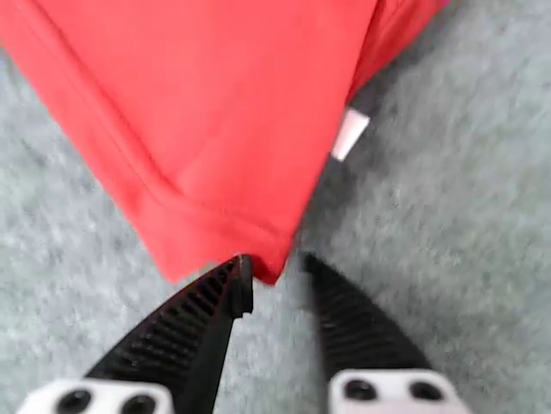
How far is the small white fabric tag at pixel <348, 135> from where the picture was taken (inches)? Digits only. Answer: 4.6
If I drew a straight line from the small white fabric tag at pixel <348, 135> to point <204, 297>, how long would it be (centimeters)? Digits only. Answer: 6.3
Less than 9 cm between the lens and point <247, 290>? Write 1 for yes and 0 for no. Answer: 0
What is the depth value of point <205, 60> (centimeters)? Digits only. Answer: 13.6
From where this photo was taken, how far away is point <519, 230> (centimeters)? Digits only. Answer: 14.8
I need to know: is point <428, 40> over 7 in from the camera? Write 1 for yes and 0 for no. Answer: 0
